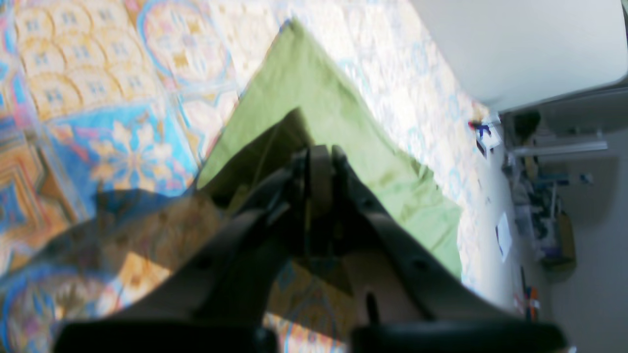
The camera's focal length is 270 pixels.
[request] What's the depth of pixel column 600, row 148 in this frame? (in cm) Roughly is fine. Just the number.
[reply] 121
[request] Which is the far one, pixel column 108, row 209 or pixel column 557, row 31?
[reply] pixel column 557, row 31
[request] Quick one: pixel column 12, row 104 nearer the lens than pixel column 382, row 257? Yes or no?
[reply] no
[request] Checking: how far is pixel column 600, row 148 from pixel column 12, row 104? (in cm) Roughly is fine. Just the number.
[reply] 184
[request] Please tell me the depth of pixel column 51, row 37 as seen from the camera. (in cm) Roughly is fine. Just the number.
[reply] 20
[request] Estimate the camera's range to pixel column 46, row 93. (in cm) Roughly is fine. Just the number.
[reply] 19
